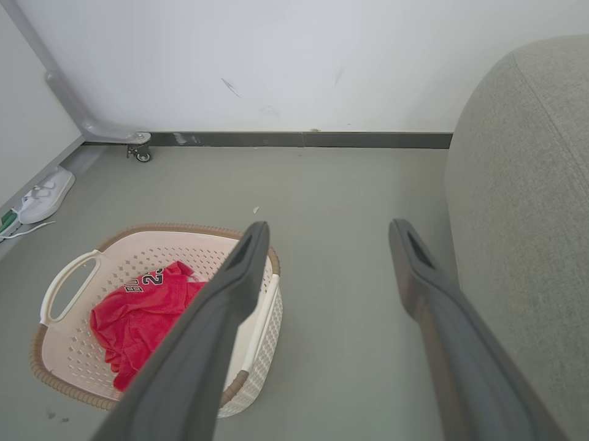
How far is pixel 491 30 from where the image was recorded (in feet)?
1.628

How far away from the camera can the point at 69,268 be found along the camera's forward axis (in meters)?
0.411

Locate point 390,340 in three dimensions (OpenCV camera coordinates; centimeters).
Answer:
(14.6, 18.2, 45.1)

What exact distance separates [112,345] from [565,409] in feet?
1.654

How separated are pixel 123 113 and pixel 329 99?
1.828 feet

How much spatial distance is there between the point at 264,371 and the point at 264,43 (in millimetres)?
590

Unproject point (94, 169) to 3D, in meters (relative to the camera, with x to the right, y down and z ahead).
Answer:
(-0.552, -0.142, 0.855)

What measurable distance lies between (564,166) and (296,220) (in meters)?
0.469

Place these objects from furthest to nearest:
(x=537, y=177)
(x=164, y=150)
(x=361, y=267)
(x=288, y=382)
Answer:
(x=164, y=150) → (x=361, y=267) → (x=288, y=382) → (x=537, y=177)

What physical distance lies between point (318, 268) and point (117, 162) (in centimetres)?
67.0

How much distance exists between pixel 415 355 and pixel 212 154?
66.9 cm

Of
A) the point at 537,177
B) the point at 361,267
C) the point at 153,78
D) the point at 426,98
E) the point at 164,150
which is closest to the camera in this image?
the point at 537,177

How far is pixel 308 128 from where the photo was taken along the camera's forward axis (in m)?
0.739

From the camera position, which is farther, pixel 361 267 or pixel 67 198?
pixel 67 198

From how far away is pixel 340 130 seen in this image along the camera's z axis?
0.726 m

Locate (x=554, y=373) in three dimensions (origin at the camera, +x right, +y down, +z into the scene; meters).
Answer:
(0.161, 0.095, 0.174)

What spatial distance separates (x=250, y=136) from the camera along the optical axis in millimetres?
795

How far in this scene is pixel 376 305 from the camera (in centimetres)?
48.8

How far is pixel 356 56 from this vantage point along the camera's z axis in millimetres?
585

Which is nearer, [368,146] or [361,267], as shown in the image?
[361,267]

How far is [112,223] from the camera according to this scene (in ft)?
2.311

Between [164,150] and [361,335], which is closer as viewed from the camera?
[361,335]

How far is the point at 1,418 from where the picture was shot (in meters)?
0.459
